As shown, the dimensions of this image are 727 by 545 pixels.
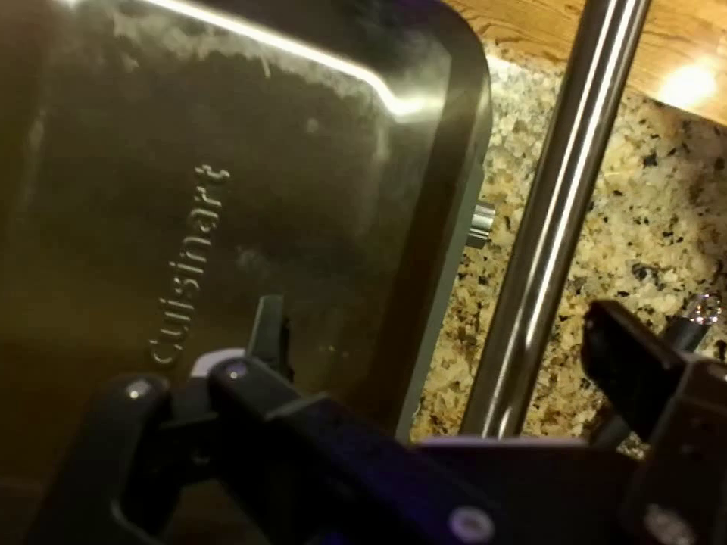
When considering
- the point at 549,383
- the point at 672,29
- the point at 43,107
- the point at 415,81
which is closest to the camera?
the point at 43,107

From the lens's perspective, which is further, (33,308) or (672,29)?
(672,29)

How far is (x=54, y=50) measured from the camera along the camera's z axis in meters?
0.195

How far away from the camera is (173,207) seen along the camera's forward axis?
0.210m

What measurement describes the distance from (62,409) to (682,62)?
4.302 ft

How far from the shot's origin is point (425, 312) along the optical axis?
243mm

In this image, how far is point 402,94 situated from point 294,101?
1.76 inches

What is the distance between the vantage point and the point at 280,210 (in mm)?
219

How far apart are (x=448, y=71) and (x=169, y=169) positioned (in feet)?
0.394

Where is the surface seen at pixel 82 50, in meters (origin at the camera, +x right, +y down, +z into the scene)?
(-0.102, -0.081, 0.197)

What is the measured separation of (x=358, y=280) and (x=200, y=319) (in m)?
0.066

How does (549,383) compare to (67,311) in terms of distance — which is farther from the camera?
(549,383)

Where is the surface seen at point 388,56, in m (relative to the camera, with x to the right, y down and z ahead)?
(0.010, -0.087, 0.224)

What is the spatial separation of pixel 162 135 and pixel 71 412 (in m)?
0.113

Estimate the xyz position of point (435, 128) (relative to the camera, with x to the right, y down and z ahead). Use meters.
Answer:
(0.030, -0.060, 0.233)

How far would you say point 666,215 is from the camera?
1.392ft

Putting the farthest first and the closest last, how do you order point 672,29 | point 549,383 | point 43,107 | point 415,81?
point 672,29
point 549,383
point 415,81
point 43,107

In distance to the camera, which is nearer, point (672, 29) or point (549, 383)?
point (549, 383)

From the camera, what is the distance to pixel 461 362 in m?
0.404

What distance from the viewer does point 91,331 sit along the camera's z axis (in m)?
0.208

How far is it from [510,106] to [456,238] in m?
0.182

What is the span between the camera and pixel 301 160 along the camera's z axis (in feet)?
0.718

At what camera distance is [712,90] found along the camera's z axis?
118.3cm
